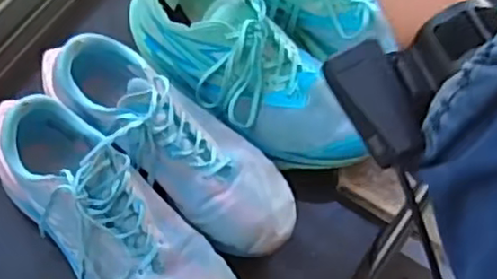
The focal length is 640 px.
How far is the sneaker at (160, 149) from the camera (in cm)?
59.5
